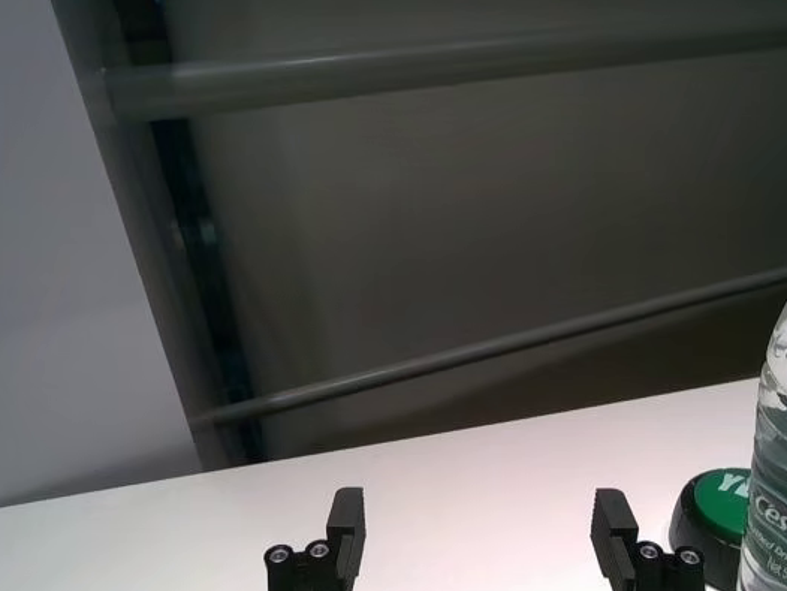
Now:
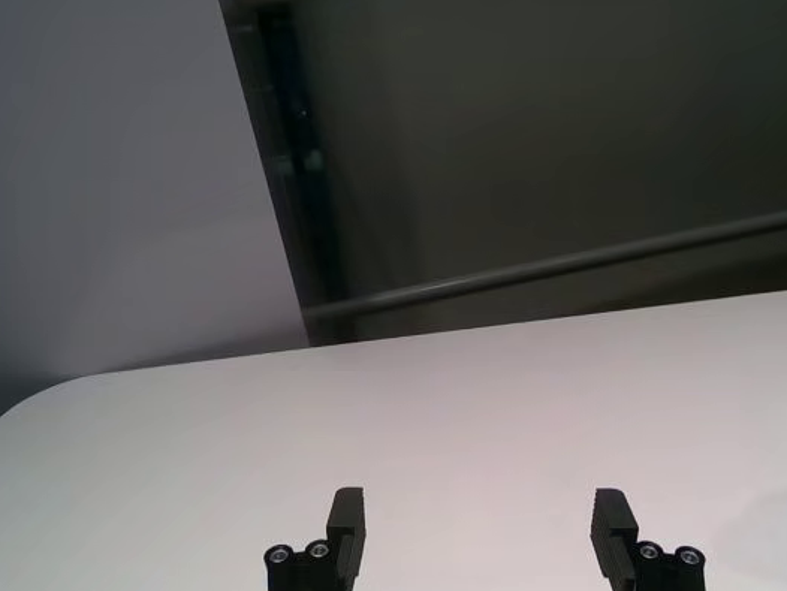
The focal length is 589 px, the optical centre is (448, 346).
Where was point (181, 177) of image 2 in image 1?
[63, 303]
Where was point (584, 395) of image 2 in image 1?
[474, 522]
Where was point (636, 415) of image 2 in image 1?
[521, 544]
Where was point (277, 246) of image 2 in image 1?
[169, 365]
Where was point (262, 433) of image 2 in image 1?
[149, 578]
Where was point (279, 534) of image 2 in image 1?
out of view
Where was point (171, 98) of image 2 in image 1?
[51, 227]
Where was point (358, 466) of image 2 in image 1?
out of view
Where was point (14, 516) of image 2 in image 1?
out of view
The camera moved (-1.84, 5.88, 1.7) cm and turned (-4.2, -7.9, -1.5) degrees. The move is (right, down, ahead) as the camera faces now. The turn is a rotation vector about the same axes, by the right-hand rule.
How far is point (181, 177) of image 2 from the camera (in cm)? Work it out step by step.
Same point in image 1: (63, 303)
Lens distortion: small
Corrected for the turn = (63, 303) rotated by (4.2, 7.9, 1.5) degrees = (169, 256)
Shift in y = 256 - 177 = 79 px
Pixels from centre = 256 - 346 = -90 px
Depth = (focal length * move down - pixels from centre * move ahead) / shift = (589 * 5.88 - (-90) * 1.7) / 79 = (3463.32 - (-153)) / 79 = 3616.32 / 79 = 45.8 cm
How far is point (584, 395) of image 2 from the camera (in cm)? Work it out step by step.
Same point in image 1: (474, 522)
Lens distortion: small
Corrected for the turn = (474, 522) rotated by (4.2, 7.9, 1.5) degrees = (551, 480)
Shift in y = 480 - 395 = 85 px
Pixels from centre = 480 - 346 = 134 px
Depth = (focal length * move down - pixels from centre * move ahead) / shift = (589 * 5.88 - 134 * 1.7) / 85 = (3463.32 - 227.8) / 85 = 3235.52 / 85 = 38.1 cm
